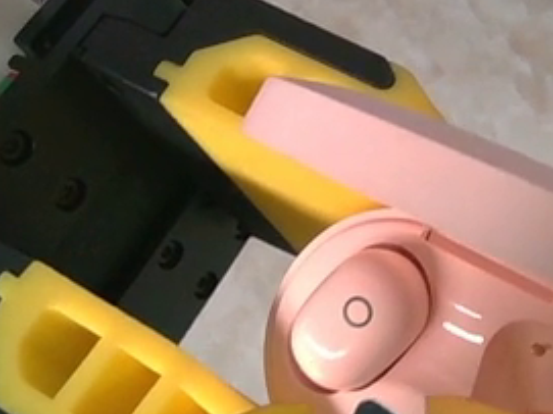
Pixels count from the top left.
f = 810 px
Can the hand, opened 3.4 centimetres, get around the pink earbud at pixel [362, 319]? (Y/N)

Y

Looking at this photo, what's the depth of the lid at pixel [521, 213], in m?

0.077 metres

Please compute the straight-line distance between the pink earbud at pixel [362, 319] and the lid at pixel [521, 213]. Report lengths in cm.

3.9 centimetres

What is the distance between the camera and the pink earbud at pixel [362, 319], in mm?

108 millimetres

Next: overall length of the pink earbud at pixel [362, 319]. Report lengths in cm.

2.2 centimetres

